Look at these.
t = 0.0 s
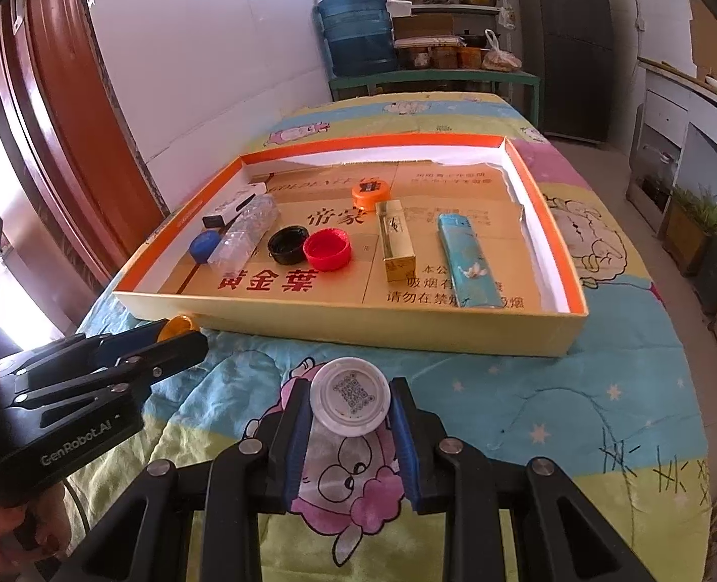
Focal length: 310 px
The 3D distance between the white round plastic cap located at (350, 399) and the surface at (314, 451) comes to 3.4 cm.
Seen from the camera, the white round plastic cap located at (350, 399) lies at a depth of 11.3 cm.
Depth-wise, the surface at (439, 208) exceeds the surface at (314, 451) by 10.4 cm.
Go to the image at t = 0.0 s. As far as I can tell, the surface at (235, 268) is 21.3 cm from the camera.
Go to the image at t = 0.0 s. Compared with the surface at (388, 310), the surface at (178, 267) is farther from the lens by 11.1 cm.
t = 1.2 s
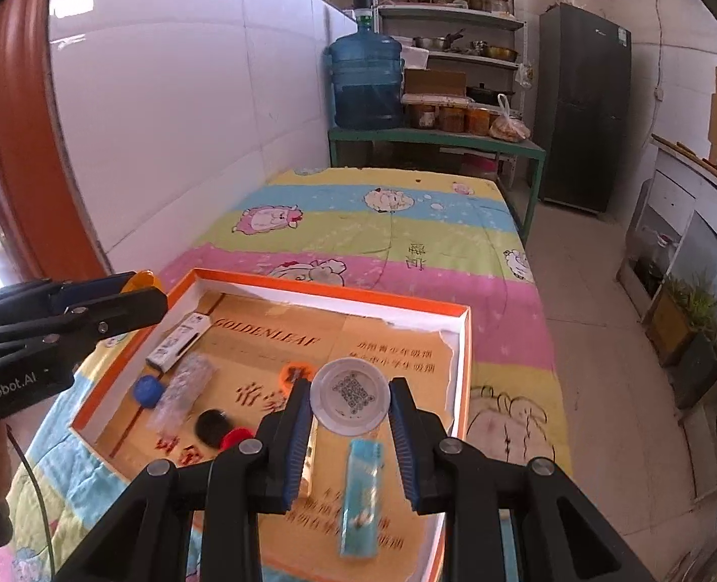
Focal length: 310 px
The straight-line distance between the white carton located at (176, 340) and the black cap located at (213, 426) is 10.4 cm.
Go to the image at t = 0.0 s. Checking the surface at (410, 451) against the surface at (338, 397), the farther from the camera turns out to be the surface at (338, 397).
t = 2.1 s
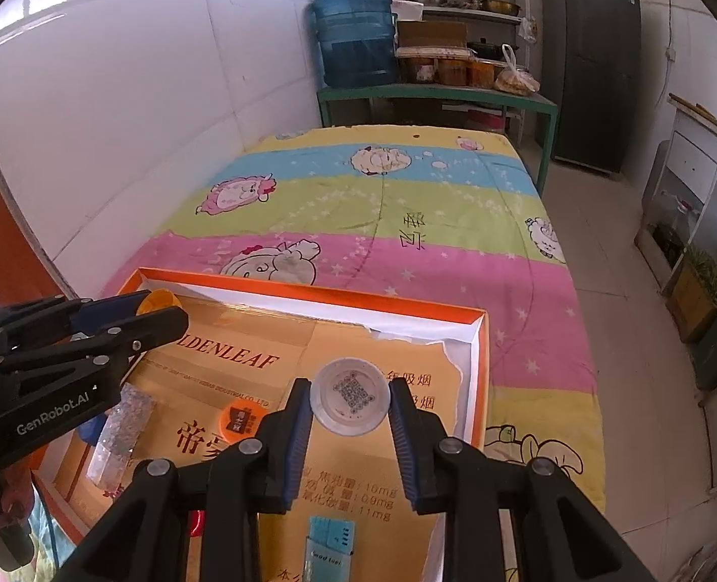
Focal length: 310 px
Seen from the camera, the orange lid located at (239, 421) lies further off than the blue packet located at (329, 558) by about 4.9 cm.
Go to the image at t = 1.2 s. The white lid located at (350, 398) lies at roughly 11.3 cm from the camera.
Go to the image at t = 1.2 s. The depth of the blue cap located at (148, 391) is 21.5 cm.
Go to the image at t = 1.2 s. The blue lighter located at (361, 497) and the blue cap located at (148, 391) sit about 20.0 cm from each other.
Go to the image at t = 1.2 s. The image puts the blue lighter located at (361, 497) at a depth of 15.9 cm.
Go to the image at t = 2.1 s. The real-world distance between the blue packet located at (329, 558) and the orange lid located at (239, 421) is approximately 8.9 cm.
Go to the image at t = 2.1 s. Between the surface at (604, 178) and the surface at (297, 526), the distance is 235.7 cm.
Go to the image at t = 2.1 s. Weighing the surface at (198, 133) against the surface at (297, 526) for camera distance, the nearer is the surface at (297, 526).
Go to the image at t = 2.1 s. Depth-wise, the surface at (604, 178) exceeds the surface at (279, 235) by 119.4 cm.
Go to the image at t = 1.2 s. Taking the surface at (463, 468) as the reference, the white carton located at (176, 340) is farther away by 18.9 cm.
